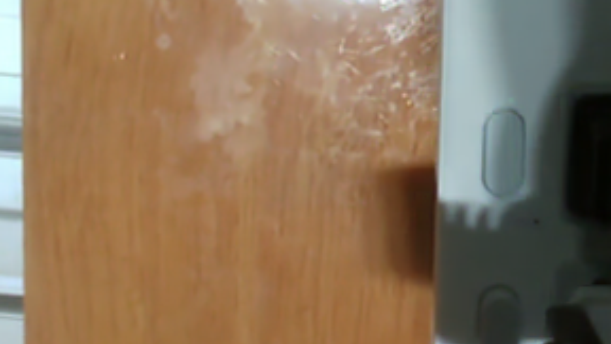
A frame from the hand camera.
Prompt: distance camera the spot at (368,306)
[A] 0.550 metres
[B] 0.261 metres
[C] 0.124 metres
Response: [B]

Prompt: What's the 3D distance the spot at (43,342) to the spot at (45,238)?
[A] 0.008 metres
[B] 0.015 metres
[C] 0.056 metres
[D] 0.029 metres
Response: [D]

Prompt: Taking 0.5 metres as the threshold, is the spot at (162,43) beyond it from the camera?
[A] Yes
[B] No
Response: [B]

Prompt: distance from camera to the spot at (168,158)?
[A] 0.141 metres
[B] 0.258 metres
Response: [B]

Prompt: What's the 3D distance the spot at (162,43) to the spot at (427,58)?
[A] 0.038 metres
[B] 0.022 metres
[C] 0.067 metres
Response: [C]

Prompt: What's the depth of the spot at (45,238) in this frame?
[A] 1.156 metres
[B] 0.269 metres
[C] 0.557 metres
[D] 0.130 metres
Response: [B]

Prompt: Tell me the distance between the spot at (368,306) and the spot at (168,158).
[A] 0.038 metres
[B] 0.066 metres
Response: [B]

